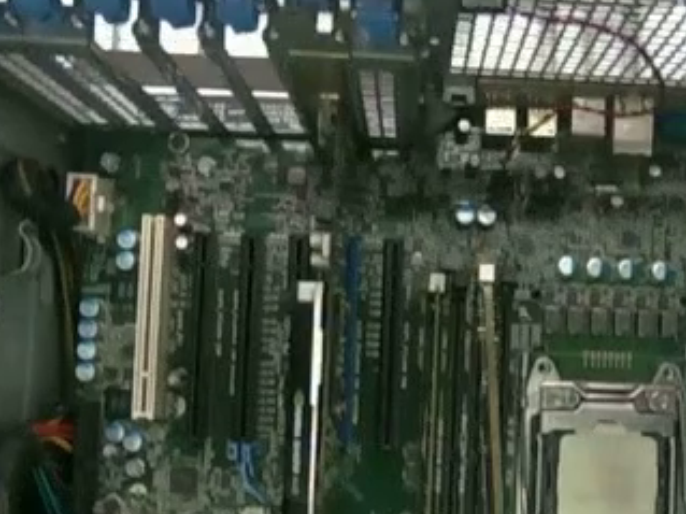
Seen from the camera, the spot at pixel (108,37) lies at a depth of 0.29m.
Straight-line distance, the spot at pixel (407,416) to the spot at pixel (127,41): 0.19m.
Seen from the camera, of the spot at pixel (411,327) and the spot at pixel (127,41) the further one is the spot at pixel (411,327).
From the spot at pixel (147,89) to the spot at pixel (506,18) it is 0.13m.
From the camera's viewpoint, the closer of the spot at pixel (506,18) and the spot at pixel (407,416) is the spot at pixel (506,18).
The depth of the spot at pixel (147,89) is 0.33m.
